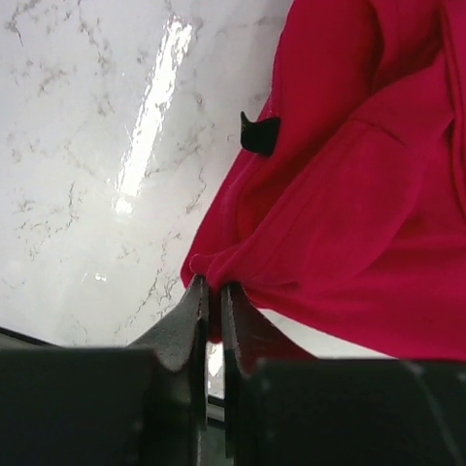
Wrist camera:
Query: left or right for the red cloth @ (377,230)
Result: Hmm, right.
